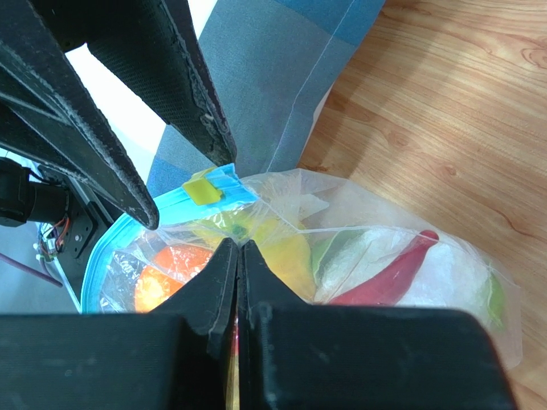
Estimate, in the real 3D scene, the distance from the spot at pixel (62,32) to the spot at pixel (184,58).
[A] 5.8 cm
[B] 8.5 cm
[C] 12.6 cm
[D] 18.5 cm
A
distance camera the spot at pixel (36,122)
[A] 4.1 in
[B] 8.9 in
A
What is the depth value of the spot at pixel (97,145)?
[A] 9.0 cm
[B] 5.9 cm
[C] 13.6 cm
A
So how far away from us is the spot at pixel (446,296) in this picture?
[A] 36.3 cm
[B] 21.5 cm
B
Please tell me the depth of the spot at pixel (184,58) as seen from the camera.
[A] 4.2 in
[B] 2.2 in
A
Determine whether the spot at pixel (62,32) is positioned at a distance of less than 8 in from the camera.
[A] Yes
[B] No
A
